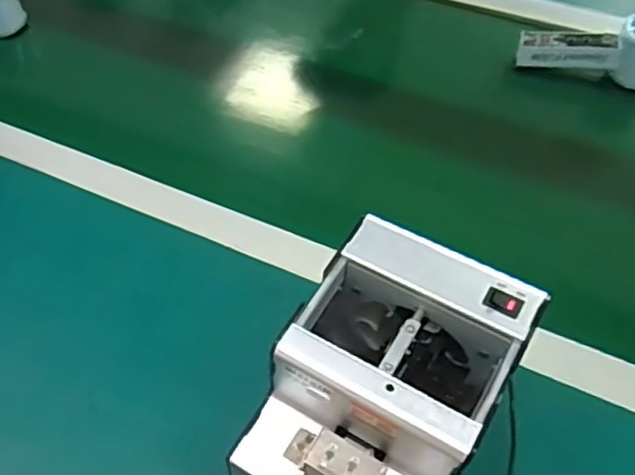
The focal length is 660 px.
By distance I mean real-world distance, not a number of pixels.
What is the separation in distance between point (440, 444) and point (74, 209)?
16.59 inches

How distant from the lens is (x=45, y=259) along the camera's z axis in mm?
591

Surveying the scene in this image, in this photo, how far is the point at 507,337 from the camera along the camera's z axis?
0.416 meters

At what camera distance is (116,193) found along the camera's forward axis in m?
0.658

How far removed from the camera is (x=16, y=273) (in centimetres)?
58.0

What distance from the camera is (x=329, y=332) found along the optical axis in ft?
1.630

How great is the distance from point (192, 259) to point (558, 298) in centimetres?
72.0

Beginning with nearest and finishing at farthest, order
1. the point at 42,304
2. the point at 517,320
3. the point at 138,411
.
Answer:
the point at 517,320
the point at 138,411
the point at 42,304

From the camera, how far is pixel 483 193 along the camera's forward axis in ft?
3.795

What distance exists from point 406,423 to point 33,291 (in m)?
0.366

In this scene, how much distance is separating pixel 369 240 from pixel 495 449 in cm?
18.4

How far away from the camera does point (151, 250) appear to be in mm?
601

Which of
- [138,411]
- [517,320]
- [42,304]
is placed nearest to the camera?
[517,320]

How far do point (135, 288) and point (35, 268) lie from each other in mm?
102

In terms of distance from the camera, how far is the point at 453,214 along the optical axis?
1.194 metres

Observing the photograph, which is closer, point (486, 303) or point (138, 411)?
point (486, 303)

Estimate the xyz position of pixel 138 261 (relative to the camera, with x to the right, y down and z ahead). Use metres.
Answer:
(-0.166, 0.023, 0.592)

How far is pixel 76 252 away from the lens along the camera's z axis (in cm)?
59.6

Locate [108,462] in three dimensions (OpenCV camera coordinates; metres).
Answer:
(-0.163, 0.176, 0.488)

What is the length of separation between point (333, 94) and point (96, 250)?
88.6 centimetres

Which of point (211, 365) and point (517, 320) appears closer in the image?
point (517, 320)

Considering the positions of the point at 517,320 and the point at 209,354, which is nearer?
the point at 517,320

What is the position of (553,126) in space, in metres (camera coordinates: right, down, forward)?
(0.262, -0.125, 0.816)
